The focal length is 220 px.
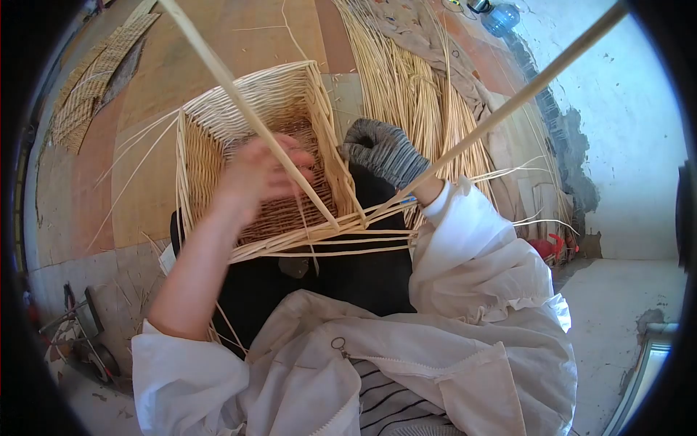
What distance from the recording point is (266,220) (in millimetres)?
430

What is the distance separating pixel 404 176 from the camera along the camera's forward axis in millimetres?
262

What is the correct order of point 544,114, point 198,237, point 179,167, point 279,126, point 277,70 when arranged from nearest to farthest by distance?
point 198,237 < point 179,167 < point 277,70 < point 279,126 < point 544,114

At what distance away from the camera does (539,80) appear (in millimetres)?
1238

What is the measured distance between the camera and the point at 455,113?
914mm

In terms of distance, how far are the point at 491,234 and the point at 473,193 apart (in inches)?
2.42

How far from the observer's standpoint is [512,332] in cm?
17.0

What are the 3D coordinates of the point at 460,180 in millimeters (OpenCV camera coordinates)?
(143, -48, 272)

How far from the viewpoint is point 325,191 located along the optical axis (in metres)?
0.439

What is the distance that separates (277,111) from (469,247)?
0.416 m

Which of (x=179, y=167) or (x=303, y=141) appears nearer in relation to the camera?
(x=179, y=167)

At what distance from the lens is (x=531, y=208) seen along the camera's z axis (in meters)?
1.136

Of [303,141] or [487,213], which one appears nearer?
[487,213]

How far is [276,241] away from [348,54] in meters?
1.083

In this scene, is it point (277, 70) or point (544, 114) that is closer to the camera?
point (277, 70)

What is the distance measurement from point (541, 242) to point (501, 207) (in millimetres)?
406

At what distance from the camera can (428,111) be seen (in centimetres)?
90.0

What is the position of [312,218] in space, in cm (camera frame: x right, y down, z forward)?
(-8.3, 0.6, 43.9)

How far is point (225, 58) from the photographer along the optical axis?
785mm

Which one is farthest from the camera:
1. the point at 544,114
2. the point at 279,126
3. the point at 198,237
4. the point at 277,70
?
the point at 544,114

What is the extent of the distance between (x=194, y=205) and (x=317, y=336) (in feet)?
0.877

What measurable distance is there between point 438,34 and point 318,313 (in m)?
1.551

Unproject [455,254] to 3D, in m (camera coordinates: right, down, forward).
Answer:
(0.135, 0.052, 0.273)
